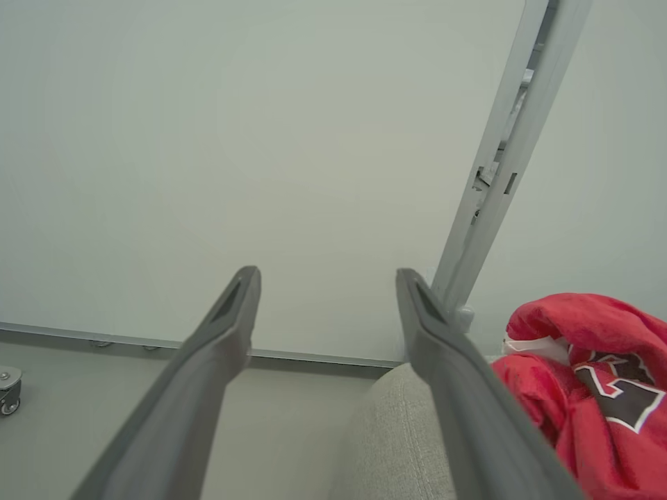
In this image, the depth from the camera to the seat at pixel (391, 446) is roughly 31.3 centimeters.
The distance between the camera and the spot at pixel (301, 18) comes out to 42.8 centimeters.
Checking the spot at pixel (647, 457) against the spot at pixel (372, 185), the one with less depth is the spot at pixel (647, 457).
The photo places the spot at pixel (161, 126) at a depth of 47.9 centimeters.
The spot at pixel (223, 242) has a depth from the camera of 57.3 centimeters.
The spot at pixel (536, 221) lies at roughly 58.5 centimeters from the camera.
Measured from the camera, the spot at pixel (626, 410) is 20.4 centimeters away.
